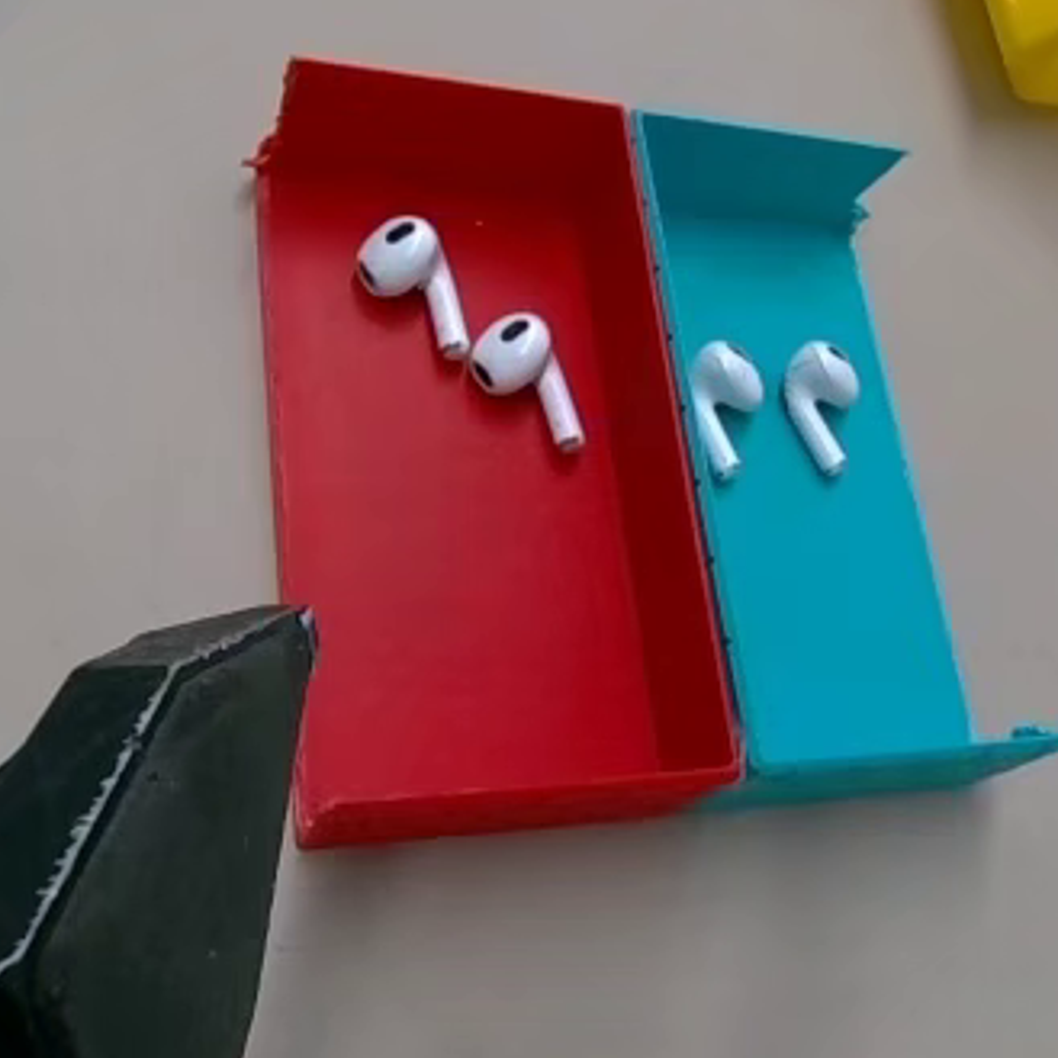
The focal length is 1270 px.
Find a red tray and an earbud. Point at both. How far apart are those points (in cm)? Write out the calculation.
Red tray: pixel (519, 673), depth ≈ 24.4 cm
Earbud: pixel (403, 258), depth ≈ 25.6 cm
Offset across the image ≈ 8.6 cm
Depth offset = 25.6 − 24.4 = 1.2 cm
Distance = √(offset across the image² + depth offset²) = √(8.6² + 1.2²) = 8.7 cm
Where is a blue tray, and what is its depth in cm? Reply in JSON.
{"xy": [824, 570], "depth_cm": 28.0}
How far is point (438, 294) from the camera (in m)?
0.263
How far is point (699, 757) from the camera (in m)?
0.235
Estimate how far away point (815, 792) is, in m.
0.249
